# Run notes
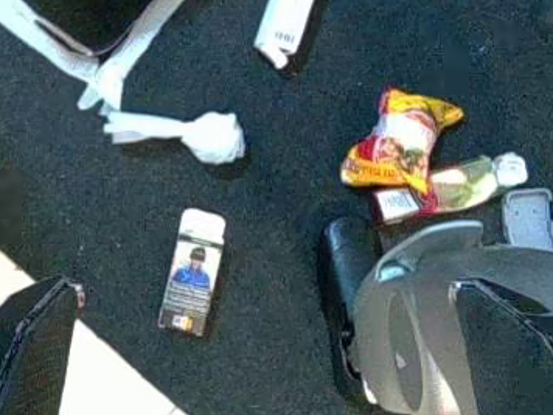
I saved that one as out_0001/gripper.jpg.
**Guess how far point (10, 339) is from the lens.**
approximately 8.1cm

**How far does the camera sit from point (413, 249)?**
approximately 33.2cm

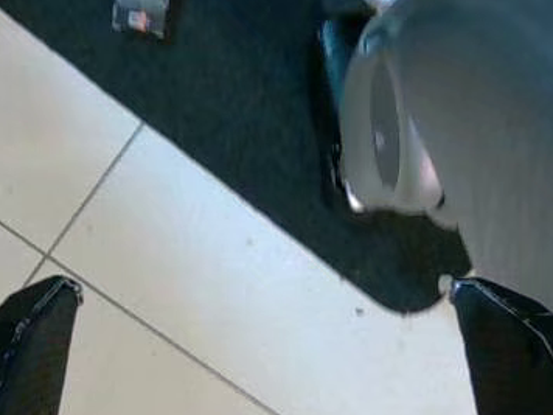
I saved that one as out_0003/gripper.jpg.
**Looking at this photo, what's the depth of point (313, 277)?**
approximately 68.7cm

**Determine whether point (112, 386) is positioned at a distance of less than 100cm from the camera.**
yes

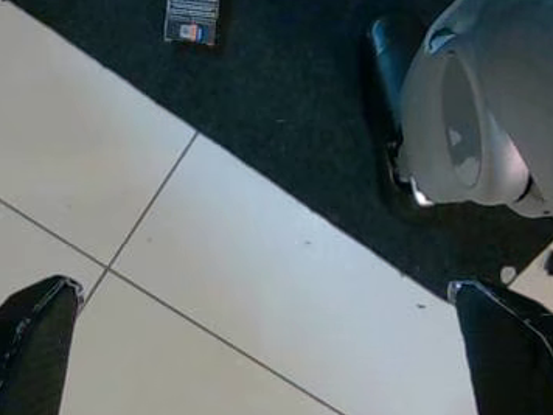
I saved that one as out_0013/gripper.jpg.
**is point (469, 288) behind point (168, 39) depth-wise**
no

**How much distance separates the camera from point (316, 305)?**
approximately 69.6cm

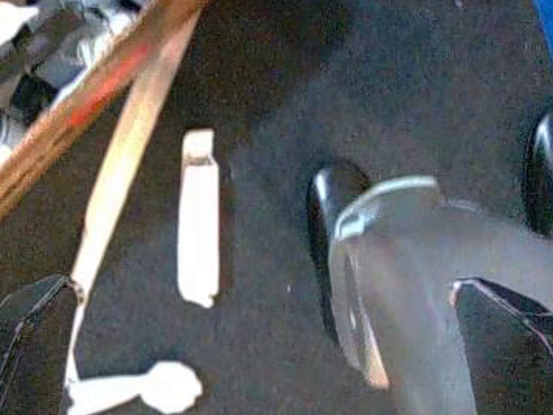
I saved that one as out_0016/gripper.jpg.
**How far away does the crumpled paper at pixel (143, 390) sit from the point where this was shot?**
approximately 64.2cm

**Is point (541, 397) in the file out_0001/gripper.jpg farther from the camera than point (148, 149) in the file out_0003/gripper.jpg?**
no

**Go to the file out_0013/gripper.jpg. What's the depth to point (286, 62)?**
approximately 60.7cm

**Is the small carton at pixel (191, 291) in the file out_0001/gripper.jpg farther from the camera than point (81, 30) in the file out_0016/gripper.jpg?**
yes

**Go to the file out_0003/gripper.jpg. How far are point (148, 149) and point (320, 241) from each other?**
approximately 20.5cm

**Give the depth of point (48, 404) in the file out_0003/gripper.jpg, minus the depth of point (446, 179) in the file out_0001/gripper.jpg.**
-55.5cm

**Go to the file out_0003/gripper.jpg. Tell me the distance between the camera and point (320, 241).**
approximately 67.3cm

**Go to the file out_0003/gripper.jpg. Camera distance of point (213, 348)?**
approximately 71.1cm

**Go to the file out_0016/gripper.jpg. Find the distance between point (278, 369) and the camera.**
approximately 66.6cm

